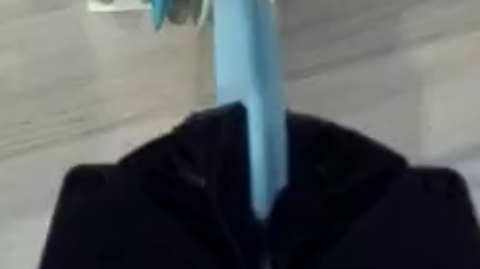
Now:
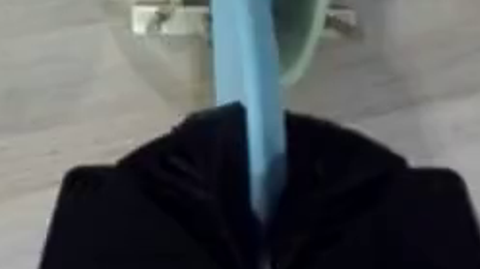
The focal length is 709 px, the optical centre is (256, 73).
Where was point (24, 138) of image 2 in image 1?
[3, 110]
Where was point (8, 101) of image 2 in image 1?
out of view
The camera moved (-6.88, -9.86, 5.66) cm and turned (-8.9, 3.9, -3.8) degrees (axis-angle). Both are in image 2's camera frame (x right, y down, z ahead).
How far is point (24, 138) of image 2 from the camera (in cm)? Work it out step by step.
Match in image 1: (3, 110)
Lens distortion: small
Without the rotation = (3, 110) rotated by (8.9, -3.9, 3.8) degrees = (-53, -20)
Shift in y = -20 - 138 = -158 px
Pixels from centre = -20 - 73 = -93 px
Depth = (focal length × move down - pixels from centre × move ahead) / shift = (709 × (-9.86) - (-93) × 5.66) / (-158) = (-6990.74 - (-526.38)) / (-158) = -6464.36 / (-158) = 40.9 cm
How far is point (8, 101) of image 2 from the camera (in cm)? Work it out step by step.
Match in image 1: out of view, so can't triangulate
Depth ≈ 40.6 cm
